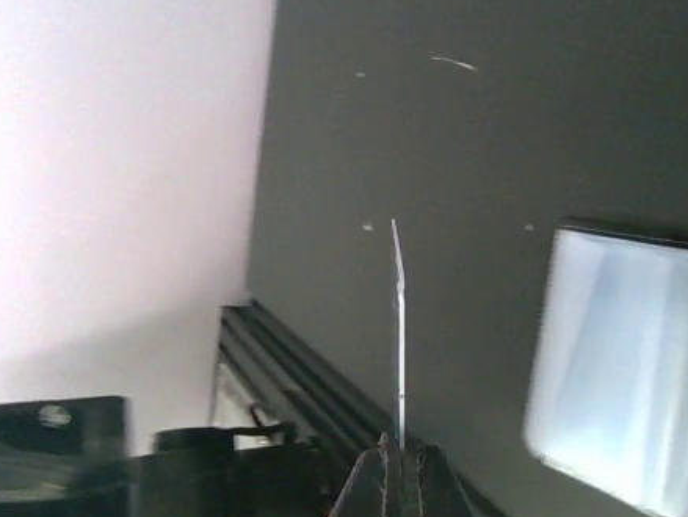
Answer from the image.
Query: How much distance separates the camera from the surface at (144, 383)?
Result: Around 71.0cm.
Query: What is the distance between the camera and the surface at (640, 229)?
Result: Roughly 23.4cm.
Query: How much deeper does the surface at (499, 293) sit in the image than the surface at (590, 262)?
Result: 7.2cm, approximately.
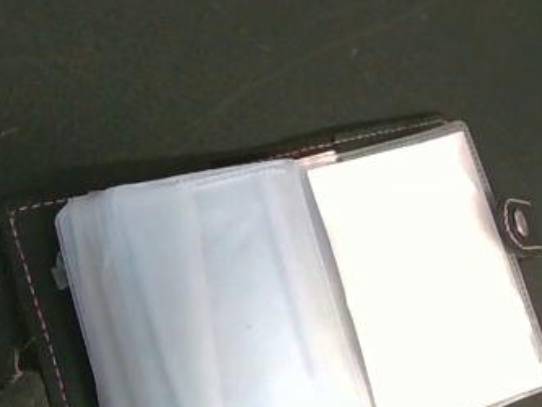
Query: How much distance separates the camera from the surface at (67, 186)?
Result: Around 17.3cm.
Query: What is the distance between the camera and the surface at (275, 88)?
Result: Roughly 20.7cm.
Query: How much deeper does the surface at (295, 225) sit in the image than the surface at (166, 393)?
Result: 2.9cm, approximately.
